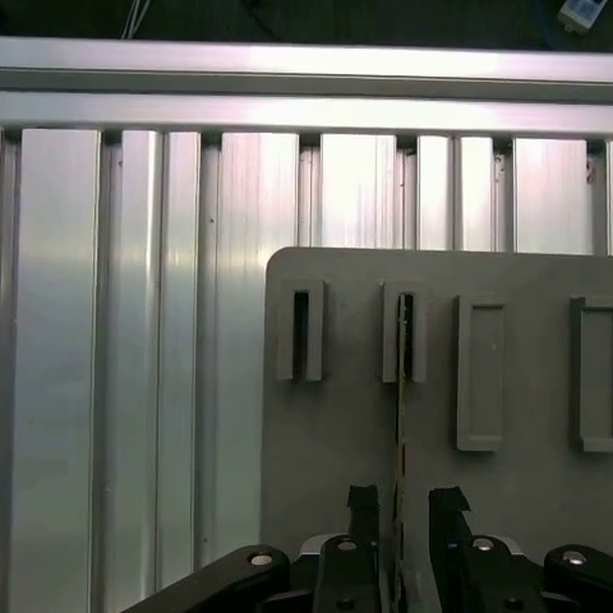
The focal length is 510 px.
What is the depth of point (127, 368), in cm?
20.1
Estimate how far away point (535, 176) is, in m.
0.209
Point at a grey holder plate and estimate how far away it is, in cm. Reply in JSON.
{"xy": [545, 409], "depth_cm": 19.6}
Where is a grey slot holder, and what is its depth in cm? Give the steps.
Location: (599, 319)
Edges: (600, 298), (600, 452)
Span in pixels = 452 - 298 = 154 px
Real span ≈ 5.7 cm
Distance = focal length · real span / span in pixels = 510 · 5.7 / 154 = 18.9 cm
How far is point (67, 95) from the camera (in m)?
0.203
